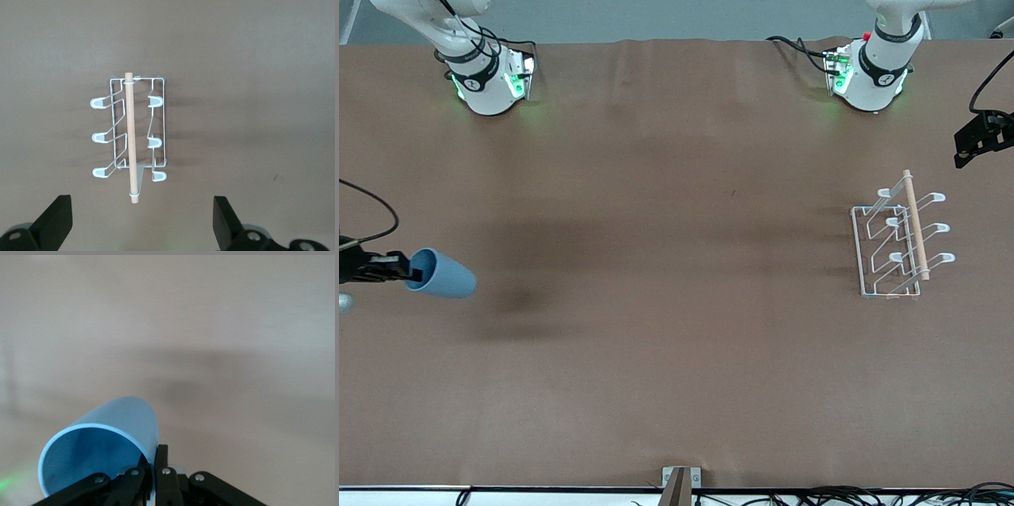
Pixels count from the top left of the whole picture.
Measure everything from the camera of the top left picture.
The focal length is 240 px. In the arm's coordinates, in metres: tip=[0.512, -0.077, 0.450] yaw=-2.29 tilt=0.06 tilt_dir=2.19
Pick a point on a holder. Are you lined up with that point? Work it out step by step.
Holder: pixel (132, 136)
Spot straight below the gripper: (156, 118)
Offset right in the image ≈ -0.039 m
Offset up in the image ≈ -0.009 m
Image right, in the arm's axes = (cos(yaw), sin(yaw)) = (cos(-2.29), sin(-2.29)) = (-0.659, -0.752)
Image up, in the arm's axes = (-sin(yaw), cos(yaw)) = (0.752, -0.659)
Move = offset right × image right + offset up × image up = -0.039 × (-0.659, -0.752) + (-0.009) × (0.752, -0.659) = (0.019, 0.035) m
Goal = tip + move = (0.512, -0.077) + (0.019, 0.035) = (0.531, -0.042) m
Distance to move = √(0.019² + 0.035²) = 0.040 m
Lined up (within 0.02 m)? 0.040 ≥ 0.02, so no
